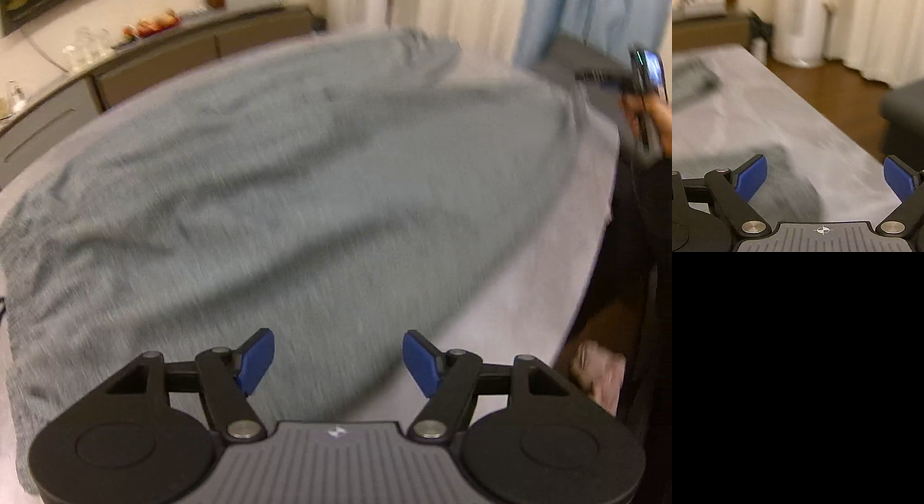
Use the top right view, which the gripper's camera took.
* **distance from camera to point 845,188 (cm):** 22.6
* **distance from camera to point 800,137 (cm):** 28.5
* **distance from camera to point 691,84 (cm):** 35.3
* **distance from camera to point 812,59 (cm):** 168.6
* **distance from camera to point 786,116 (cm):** 31.2
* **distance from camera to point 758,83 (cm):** 37.7
